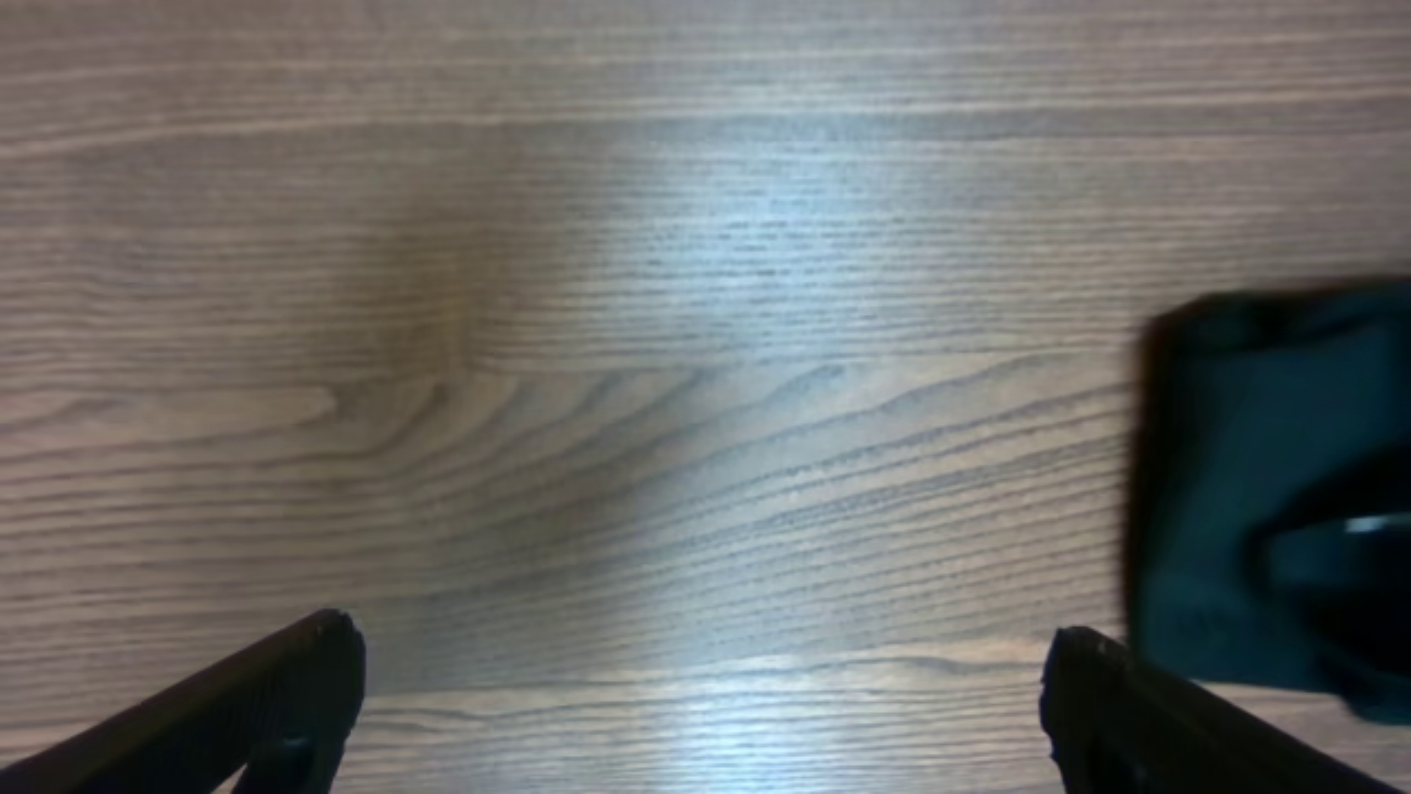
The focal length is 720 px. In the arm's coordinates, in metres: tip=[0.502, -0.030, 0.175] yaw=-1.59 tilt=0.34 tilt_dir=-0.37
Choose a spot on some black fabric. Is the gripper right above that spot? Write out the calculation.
Black fabric: at (1271, 481)
Spot straight below the gripper: (650, 423)
Gap right in the image ≈ 0.252 m
Gap up in the image ≈ -0.025 m
Image right, in the arm's axes = (cos(yaw), sin(yaw)) = (cos(-1.59), sin(-1.59)) = (-0.019, -1.000)
Image up, in the arm's axes = (-sin(yaw), cos(yaw)) = (1.000, -0.019)
Move = gap right · image right + gap up · image up = 0.252 · (-0.019, -1.000) + (-0.025) · (1.000, -0.019) = (-0.030, -0.252) m
Goal = tip + move = (0.502, -0.030) + (-0.030, -0.252) = (0.472, -0.282) m
Length of the move = √((-0.030)² + (-0.252)²) = 0.254 m
Lined up (within 0.02 m)? 0.254 ≥ 0.02, so no
